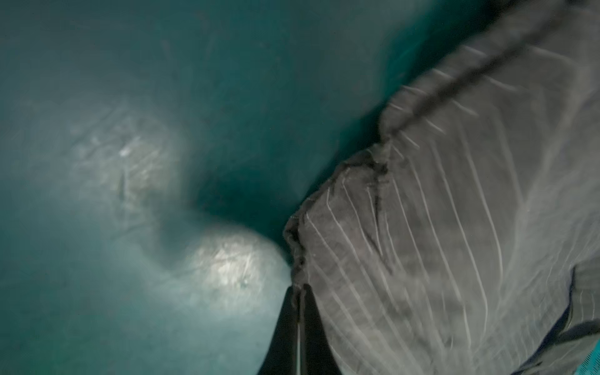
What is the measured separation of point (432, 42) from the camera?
91 mm

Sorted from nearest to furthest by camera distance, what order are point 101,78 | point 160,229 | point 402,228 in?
point 101,78
point 160,229
point 402,228

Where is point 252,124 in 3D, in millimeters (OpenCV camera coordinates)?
(-18, -21, 82)

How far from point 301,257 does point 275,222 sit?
2.2 cm

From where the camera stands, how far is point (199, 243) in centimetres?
9.2

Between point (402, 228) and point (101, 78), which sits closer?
point (101, 78)

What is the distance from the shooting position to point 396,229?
11.3 centimetres

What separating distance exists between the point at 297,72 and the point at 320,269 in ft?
0.290

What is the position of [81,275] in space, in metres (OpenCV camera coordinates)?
(-0.084, 0.034, 0.081)

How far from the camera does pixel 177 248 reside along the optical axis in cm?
8.9

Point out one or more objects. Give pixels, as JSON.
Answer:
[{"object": "striped shirt", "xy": [438, 211]}]

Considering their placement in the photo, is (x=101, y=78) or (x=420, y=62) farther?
(x=420, y=62)

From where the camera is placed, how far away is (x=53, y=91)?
0.062 metres

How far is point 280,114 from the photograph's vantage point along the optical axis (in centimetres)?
8.4

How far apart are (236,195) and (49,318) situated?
0.278 ft

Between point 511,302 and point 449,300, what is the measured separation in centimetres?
8.1

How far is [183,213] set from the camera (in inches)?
3.37

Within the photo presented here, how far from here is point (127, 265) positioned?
0.279ft
